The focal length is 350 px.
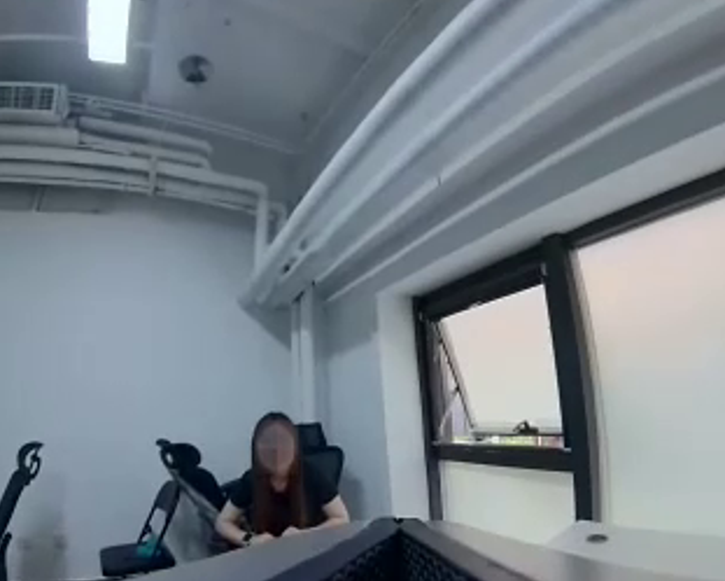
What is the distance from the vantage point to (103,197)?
93.95 inches

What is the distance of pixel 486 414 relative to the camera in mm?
1851

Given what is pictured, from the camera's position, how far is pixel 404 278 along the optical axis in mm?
1794

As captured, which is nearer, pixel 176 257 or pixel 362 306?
pixel 362 306

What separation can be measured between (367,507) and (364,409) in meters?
0.607

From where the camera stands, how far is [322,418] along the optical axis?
2388 millimetres

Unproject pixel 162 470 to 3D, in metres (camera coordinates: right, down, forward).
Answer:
(-1.377, 1.157, 2.023)

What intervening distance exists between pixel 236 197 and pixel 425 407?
200.4 centimetres

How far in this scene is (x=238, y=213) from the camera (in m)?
2.895

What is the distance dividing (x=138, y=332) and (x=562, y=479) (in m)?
2.668

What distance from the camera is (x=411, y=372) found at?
1.961 m

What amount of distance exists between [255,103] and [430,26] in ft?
4.515

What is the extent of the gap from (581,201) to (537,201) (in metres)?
0.154

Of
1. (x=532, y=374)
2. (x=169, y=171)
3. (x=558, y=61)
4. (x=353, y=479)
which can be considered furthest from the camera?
(x=169, y=171)

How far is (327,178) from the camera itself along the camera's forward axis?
133.9 cm

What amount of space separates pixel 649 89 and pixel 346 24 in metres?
1.658

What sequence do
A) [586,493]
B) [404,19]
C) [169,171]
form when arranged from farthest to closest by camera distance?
[169,171] > [404,19] > [586,493]

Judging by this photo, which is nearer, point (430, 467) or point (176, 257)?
point (430, 467)

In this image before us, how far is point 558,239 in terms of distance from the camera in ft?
4.351

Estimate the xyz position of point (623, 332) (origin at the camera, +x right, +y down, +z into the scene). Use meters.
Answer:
(0.977, 0.131, 1.113)

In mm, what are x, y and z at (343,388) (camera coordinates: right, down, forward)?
(-128, 639, 2241)

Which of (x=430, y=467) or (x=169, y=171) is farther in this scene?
(x=169, y=171)

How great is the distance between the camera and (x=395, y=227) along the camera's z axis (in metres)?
1.800
